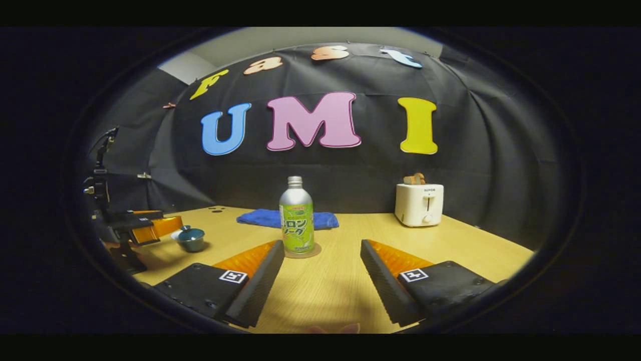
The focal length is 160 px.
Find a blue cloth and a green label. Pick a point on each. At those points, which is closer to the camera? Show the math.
Blue cloth: at (263, 217), depth ≈ 53.9 cm
Green label: at (297, 214), depth ≈ 28.3 cm
Comparison: 28.3 < 53.9
Closer: green label
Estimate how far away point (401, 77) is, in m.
0.498
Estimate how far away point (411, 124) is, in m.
0.524
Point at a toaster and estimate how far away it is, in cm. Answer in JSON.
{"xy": [419, 197], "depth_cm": 39.8}
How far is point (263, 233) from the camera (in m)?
0.428
